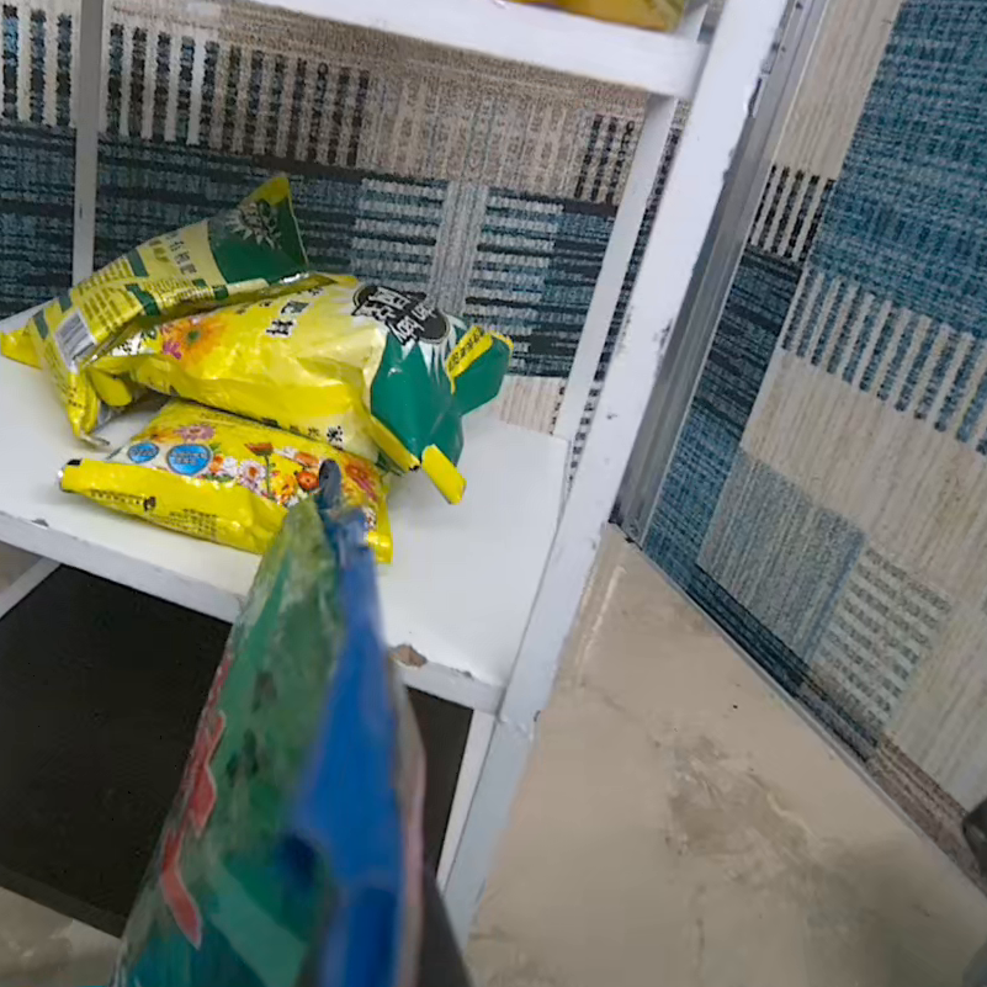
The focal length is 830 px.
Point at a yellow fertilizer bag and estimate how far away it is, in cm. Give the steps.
Location: (210, 476)
Edge pixels: (218, 542), (254, 422)
Size in the image = √((254 − 218)² + (542 − 422)²) = 125 px
Physical size ≈ 4.3 cm
Distance = focal length × physical size ÷ size in the image = 830 × 4.3 ÷ 125 = 28.6 cm
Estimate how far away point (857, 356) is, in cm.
60.9
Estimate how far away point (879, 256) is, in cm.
59.4
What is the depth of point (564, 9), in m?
0.192
